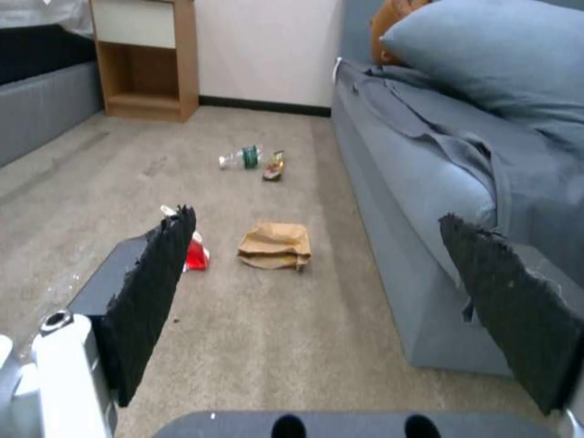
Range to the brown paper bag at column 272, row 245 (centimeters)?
75.7 centimeters
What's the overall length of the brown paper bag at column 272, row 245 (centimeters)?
17.8 centimeters
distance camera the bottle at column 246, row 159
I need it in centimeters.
117.8 centimeters
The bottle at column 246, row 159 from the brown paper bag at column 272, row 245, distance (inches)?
19.6 inches
